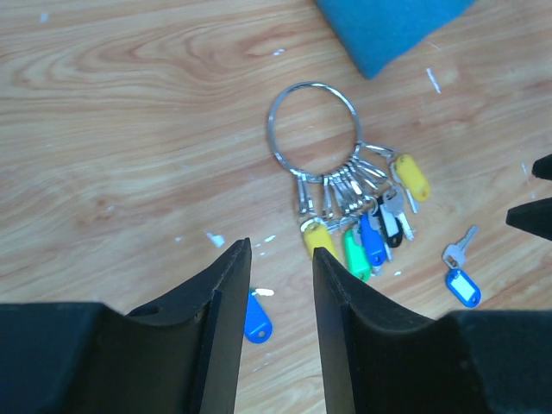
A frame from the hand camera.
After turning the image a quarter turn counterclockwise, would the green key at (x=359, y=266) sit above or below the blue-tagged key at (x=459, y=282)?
Below.
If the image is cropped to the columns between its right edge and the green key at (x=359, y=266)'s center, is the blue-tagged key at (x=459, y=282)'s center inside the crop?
Yes.
